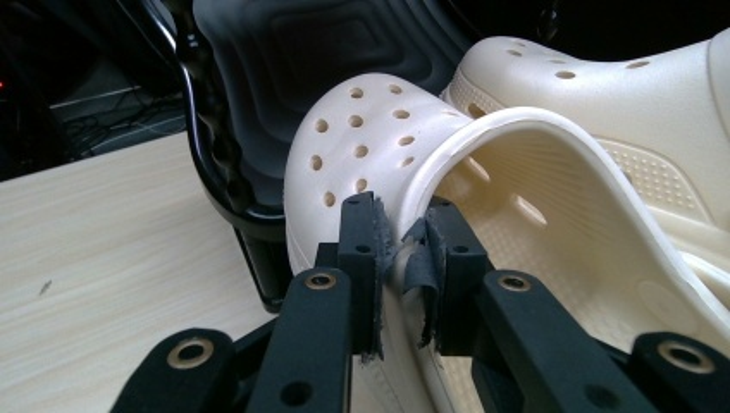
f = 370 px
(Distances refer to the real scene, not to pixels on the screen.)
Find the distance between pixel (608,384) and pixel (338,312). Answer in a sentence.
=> Going straight from pixel (608,384) to pixel (338,312) covers 4.0cm.
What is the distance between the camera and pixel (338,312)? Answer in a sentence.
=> The distance from the camera to pixel (338,312) is 6.3cm.
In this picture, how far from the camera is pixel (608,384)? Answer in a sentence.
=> From the viewpoint of this photo, pixel (608,384) is 4.9cm away.
